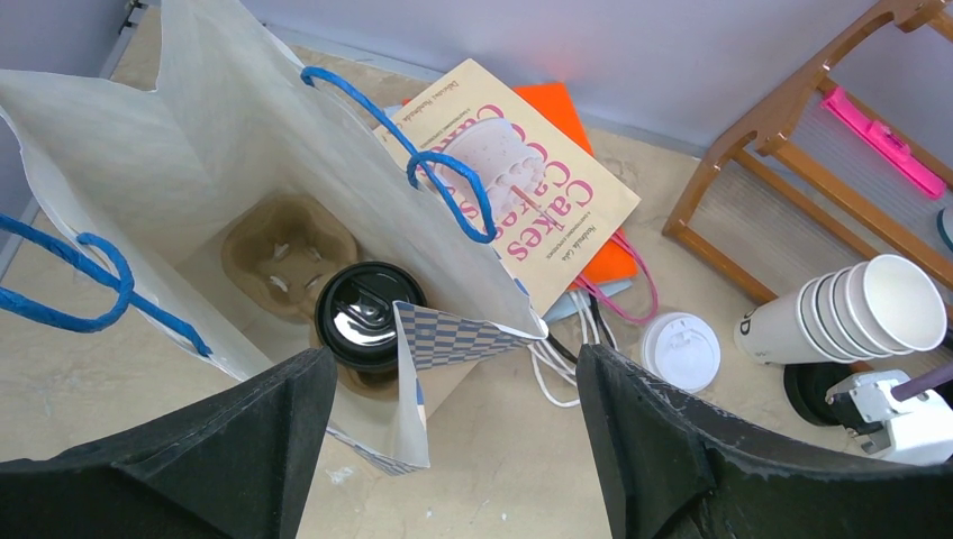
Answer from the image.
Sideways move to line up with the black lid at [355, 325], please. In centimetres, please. left by 9.0 cm
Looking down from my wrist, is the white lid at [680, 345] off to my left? no
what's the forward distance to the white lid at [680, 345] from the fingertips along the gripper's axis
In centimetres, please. 21.3 cm
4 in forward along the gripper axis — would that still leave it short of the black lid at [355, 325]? yes
